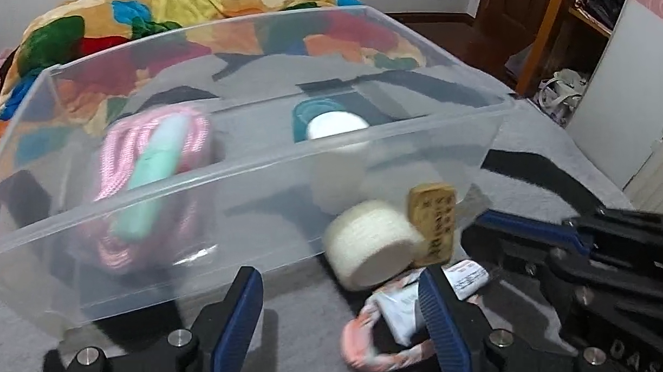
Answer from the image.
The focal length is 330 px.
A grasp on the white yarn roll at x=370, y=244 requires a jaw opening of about 38 mm.
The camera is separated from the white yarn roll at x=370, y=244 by 130 mm.
